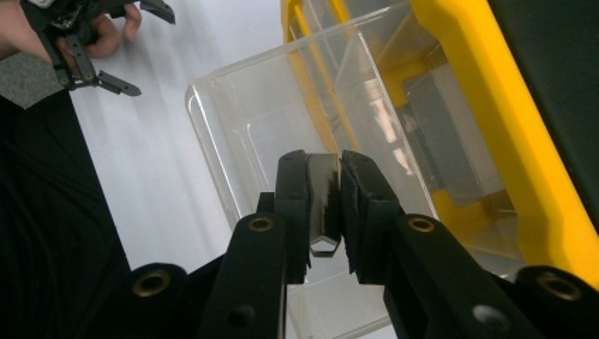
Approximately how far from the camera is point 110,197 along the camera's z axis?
0.398 meters

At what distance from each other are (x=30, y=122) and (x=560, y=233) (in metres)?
0.632

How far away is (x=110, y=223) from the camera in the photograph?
1.536 feet

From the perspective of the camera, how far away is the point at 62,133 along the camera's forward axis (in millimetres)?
466

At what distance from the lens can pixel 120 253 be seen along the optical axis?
0.473 meters

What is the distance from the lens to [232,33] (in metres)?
0.428

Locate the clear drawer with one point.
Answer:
[283, 106]

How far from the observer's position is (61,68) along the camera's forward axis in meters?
0.308

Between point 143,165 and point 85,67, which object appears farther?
point 143,165

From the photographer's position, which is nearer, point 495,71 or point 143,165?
point 495,71

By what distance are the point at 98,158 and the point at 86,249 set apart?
0.150m

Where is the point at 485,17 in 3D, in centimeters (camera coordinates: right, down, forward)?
(6.7, -5.4, 10.9)

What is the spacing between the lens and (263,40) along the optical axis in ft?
1.407

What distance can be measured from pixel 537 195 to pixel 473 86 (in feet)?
0.145

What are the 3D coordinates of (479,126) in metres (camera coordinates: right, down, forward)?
(0.070, -0.017, 0.119)

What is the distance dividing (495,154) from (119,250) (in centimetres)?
51.8

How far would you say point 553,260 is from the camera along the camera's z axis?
0.105m
